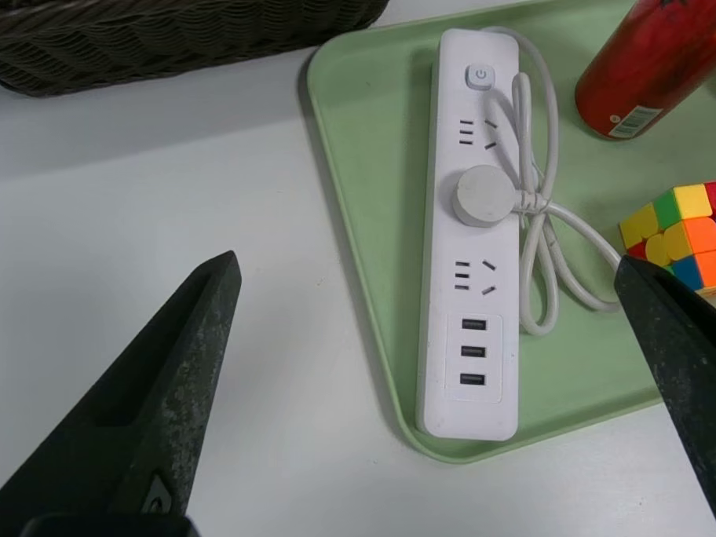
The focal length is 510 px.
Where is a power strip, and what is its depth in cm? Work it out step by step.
Position in the image: (469, 363)
Endpoints: (426, 233), (518, 235)
Span in pixels = √((518 − 426)² + (235 − 233)²) = 92 px
Real span ≈ 5.0 cm
Distance = focal length × real span / span in pixels = 510 × 5.0 / 92 = 27.7 cm
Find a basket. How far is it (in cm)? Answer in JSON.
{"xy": [53, 45], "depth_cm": 24.5}
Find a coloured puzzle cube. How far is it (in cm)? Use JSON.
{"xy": [706, 230], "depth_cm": 25.8}
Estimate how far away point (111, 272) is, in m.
0.288
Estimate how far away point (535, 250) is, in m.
0.274
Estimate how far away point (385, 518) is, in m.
0.268
